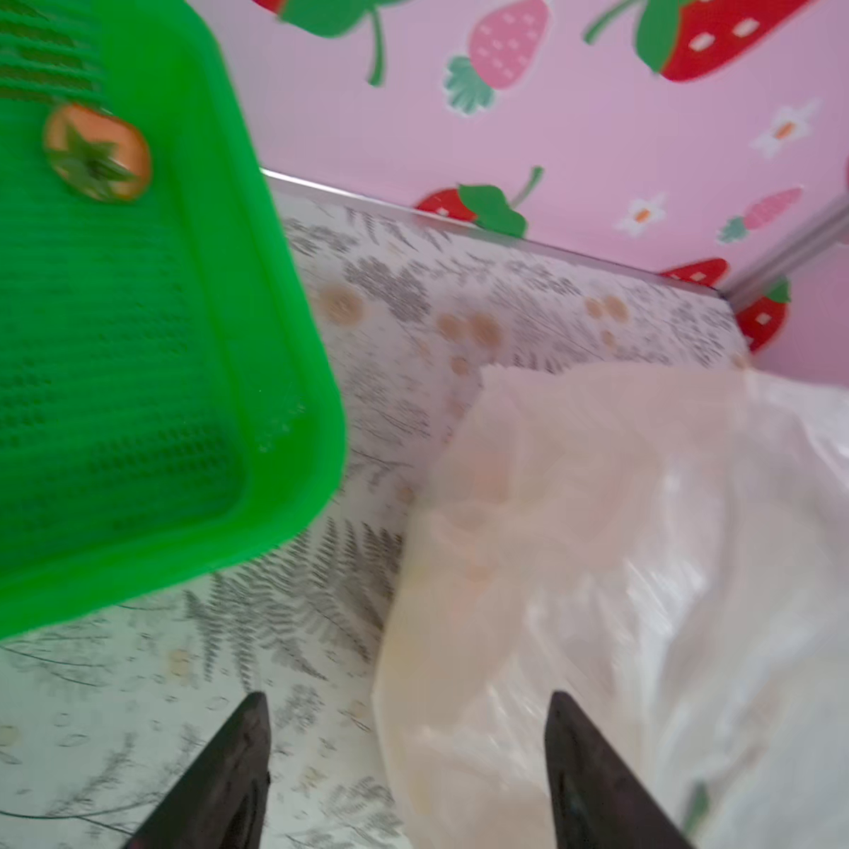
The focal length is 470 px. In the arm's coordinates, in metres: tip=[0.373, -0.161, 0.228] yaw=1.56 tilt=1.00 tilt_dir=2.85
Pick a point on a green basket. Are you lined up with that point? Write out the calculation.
Green basket: pixel (102, 443)
Where the gripper would land if lowered vertically: (254, 713)
Gap right in the image ≈ -0.108 m
Gap up in the image ≈ 0.137 m
Image right, in the arm's axes = (cos(yaw), sin(yaw)) = (cos(1.56), sin(1.56)) = (0.011, 1.000)
Image up, in the arm's axes = (-sin(yaw), cos(yaw)) = (-1.000, 0.011)
Move = gap right × image right + gap up × image up = -0.108 × (0.011, 1.000) + 0.137 × (-1.000, 0.011) = (-0.138, -0.106) m
Target = tip + move = (0.373, -0.161) + (-0.138, -0.106) = (0.235, -0.267) m
Length of the move = √((-0.138)² + (-0.106)²) = 0.174 m
Lined up (within 0.02 m)? 0.174 ≥ 0.02, so no
